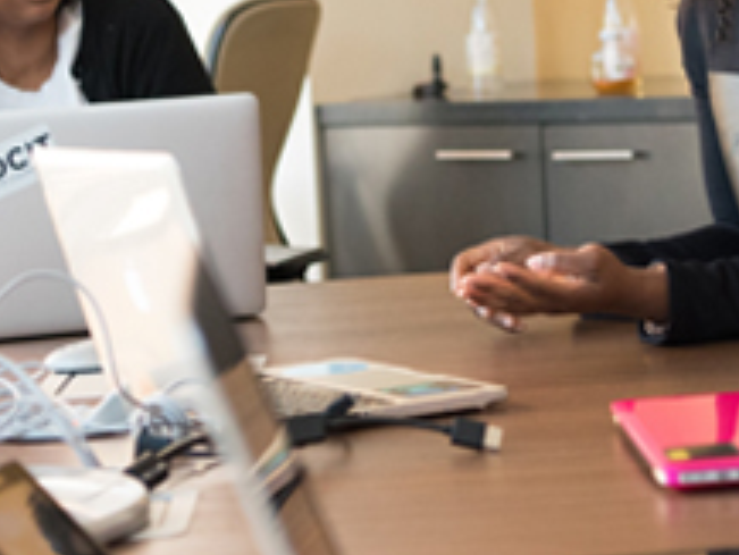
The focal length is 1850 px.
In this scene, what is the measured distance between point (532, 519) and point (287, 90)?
279 centimetres

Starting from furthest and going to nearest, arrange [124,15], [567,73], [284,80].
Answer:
1. [567,73]
2. [284,80]
3. [124,15]

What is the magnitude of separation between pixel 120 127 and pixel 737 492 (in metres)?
0.97

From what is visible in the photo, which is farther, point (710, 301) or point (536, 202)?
point (536, 202)

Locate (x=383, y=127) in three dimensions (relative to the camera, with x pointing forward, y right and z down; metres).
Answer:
(4.34, 0.03, -0.35)

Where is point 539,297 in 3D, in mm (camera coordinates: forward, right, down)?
(1993, 184, 22)

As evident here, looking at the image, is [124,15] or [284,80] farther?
[284,80]

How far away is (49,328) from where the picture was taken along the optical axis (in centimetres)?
230

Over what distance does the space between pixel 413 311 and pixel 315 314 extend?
13 centimetres

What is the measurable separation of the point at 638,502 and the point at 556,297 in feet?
2.14

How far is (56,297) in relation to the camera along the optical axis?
2.28 metres

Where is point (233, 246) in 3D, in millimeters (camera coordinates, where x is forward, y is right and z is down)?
(2177, -157, -35)

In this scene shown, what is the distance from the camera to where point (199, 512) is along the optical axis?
1425mm

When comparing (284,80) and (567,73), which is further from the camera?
(567,73)

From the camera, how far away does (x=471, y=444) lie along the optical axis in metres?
1.54

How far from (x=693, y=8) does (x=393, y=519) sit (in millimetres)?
1390

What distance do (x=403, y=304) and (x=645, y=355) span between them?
0.54 meters

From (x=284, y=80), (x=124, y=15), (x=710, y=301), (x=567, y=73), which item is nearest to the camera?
(x=710, y=301)

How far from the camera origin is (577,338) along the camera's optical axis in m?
2.05

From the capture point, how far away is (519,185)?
4.17m

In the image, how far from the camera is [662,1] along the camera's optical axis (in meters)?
4.57

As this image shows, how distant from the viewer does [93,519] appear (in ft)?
4.36

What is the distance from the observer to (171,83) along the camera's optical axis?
325 cm
